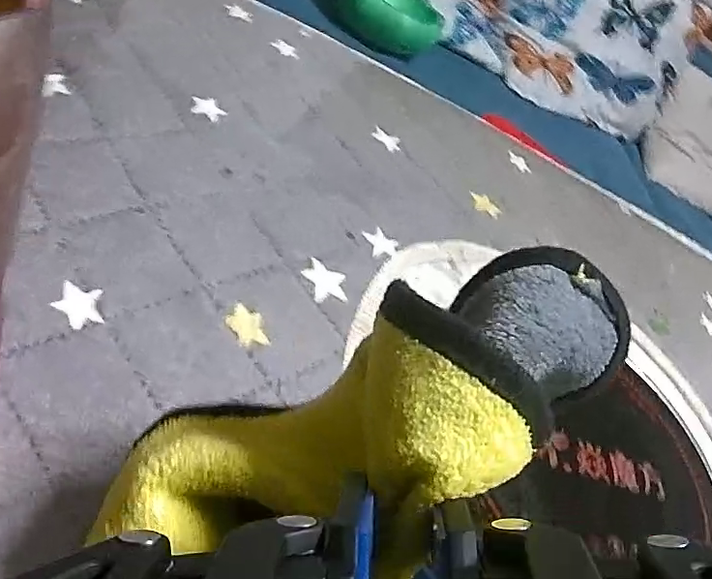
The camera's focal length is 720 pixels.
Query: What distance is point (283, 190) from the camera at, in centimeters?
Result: 41.2
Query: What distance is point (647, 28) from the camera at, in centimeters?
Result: 203.8
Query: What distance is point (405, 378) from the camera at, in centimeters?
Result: 13.9
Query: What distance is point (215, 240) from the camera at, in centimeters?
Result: 35.3
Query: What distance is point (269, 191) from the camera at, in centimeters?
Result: 40.5
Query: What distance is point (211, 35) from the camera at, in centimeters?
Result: 50.2
